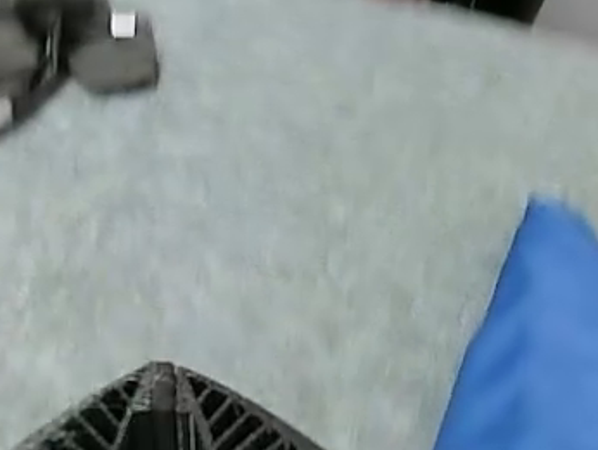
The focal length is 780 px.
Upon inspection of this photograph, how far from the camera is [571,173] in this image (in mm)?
432

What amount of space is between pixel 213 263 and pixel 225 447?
25.9 cm

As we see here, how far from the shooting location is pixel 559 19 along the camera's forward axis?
1492mm

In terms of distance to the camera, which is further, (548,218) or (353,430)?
(548,218)

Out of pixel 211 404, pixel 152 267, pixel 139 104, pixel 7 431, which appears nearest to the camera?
pixel 211 404

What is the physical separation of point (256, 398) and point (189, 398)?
0.204 m

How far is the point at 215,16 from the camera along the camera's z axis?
0.504m

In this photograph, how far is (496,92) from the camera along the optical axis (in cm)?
47.5

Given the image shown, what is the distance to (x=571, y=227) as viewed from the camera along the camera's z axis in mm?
376

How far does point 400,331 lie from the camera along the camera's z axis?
0.350 metres

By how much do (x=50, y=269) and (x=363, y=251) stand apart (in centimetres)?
14.7

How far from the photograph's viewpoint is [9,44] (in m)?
0.436

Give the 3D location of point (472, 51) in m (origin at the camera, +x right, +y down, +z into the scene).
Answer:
(0.105, -0.106, 0.503)

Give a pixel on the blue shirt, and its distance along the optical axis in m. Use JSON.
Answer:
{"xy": [588, 438], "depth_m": 0.295}

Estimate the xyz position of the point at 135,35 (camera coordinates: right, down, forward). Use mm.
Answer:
(-99, -115, 473)

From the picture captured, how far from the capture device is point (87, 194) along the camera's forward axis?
0.387 meters

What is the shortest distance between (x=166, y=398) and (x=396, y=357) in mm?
229

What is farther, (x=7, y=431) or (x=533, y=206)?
(x=533, y=206)
